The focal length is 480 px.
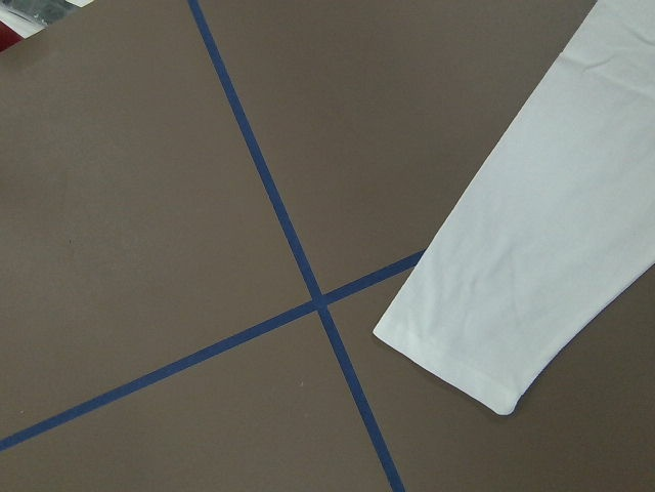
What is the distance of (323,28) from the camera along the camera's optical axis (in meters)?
0.47

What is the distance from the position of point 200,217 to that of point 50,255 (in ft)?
0.53

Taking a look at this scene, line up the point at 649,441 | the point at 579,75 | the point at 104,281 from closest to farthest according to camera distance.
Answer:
the point at 649,441 → the point at 579,75 → the point at 104,281

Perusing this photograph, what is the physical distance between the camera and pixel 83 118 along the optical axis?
496 millimetres

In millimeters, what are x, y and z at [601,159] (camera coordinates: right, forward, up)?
(234, 407, 77)

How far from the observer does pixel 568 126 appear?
415 millimetres

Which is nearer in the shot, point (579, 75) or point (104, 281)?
point (579, 75)

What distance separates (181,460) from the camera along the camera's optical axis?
0.43 meters

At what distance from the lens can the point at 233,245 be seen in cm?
44.9

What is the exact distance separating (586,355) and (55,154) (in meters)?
0.54

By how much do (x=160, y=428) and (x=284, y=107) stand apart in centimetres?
32.3

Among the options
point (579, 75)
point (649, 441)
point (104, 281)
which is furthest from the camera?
point (104, 281)

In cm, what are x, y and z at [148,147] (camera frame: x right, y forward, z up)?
(-18.0, 47.9, 10.2)

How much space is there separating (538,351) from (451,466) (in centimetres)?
12.0

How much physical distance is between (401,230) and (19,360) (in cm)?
39.3

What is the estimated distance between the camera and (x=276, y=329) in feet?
1.42

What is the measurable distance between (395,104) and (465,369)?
24.6cm

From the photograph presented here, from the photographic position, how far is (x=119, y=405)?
44.5 cm

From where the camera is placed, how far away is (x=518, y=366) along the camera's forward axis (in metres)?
0.39

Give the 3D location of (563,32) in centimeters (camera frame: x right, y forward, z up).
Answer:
(21.2, 42.8, 19.5)

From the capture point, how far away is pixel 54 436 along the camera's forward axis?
45.1 centimetres

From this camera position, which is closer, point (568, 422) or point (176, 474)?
point (568, 422)

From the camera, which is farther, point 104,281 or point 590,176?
point 104,281
